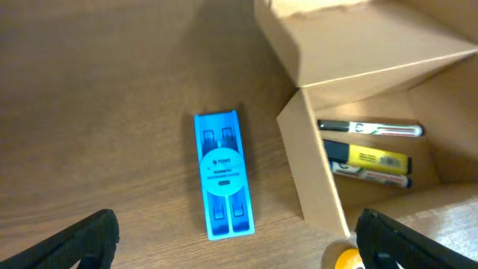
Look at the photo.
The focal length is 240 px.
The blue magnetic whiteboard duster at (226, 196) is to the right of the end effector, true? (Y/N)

N.

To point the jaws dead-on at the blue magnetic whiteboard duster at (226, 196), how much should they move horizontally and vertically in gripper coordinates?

14 millimetres to the left; 110 millimetres down.

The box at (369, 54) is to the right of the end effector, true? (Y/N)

Y.

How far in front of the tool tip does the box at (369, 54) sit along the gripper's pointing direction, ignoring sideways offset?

177 millimetres.

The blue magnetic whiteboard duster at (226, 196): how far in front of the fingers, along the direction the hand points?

143 millimetres.

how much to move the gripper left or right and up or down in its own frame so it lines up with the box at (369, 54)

128 millimetres to the right; 39 millimetres up.

